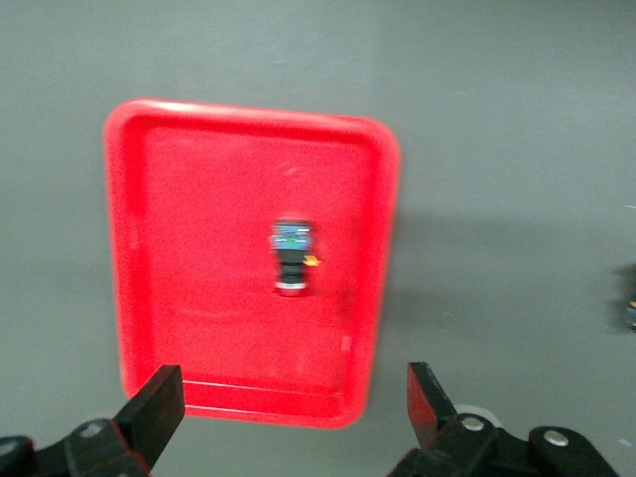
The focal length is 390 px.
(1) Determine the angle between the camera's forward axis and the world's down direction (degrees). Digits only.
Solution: 16
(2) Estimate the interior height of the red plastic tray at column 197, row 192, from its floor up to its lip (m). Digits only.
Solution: 0.02
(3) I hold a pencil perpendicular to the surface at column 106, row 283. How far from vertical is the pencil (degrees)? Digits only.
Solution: 0
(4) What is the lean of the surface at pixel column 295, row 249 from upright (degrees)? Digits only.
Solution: 84
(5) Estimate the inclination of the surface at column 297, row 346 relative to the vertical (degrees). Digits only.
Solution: 89
